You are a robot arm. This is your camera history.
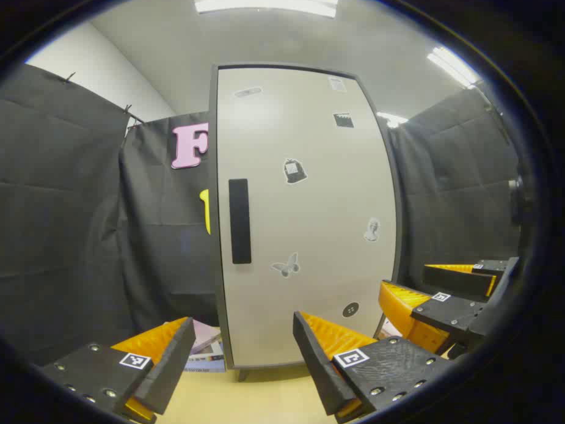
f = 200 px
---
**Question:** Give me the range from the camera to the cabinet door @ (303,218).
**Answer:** Approximately 36.5cm.

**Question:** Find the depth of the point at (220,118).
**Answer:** Approximately 34.9cm.

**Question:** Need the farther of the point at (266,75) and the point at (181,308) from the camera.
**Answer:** The point at (181,308).

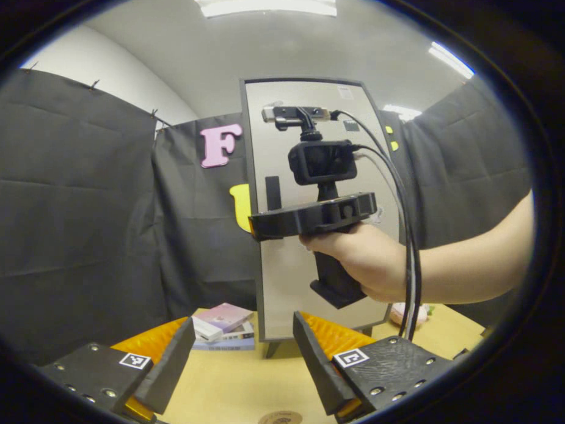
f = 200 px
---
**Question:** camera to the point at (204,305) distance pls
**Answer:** Approximately 100.0cm.

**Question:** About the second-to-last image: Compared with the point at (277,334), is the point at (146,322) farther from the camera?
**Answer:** Yes.

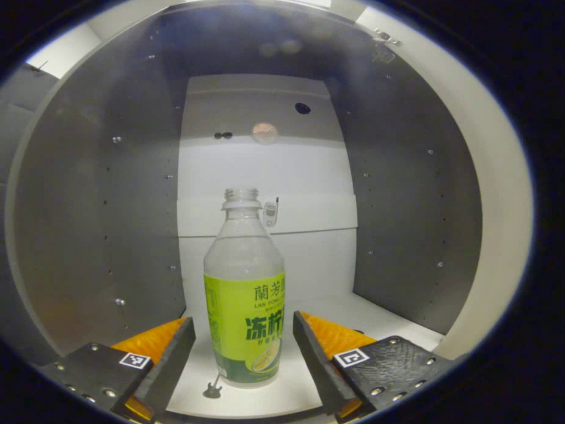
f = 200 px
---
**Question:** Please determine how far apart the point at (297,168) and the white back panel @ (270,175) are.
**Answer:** Approximately 6.4cm.

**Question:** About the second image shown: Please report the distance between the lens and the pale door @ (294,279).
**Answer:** Approximately 46.4cm.

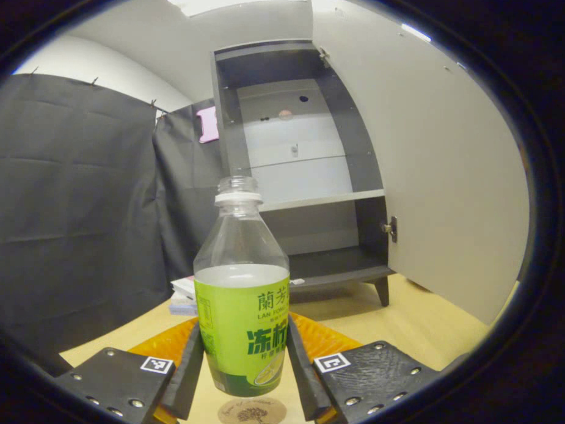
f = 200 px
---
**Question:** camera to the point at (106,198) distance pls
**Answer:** Approximately 23.6cm.

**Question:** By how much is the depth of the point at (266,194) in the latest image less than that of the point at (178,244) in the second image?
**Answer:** 79.9cm.

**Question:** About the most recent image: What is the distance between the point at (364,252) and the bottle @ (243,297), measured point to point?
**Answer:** Approximately 18.3cm.

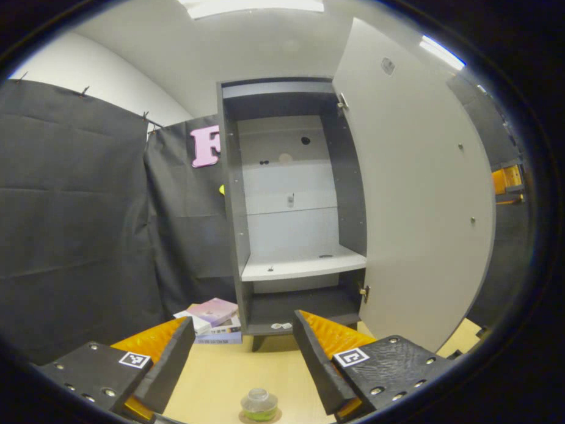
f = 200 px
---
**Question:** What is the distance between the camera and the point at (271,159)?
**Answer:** Approximately 26.1cm.

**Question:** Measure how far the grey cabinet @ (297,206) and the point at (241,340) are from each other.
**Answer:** Approximately 21.6cm.

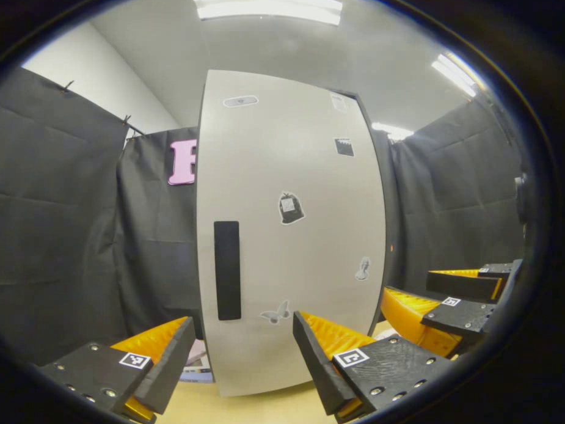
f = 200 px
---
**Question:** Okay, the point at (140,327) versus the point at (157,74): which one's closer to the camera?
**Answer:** The point at (140,327).

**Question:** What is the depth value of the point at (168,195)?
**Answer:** Approximately 75.3cm.

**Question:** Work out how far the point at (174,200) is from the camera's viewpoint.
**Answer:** Approximately 76.0cm.

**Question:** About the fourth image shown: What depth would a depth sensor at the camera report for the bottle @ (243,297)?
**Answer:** Approximately 6.5cm.

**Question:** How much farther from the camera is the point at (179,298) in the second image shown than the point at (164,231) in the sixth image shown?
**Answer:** 26.4cm.

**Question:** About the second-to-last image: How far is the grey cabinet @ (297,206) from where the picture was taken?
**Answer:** Approximately 26.4cm.

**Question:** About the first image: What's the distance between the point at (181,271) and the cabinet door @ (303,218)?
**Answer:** Approximately 82.8cm.

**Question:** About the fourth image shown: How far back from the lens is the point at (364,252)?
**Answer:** Approximately 21.0cm.

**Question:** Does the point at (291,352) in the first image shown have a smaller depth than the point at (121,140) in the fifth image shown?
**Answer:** No.

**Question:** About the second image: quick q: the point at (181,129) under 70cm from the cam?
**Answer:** No.

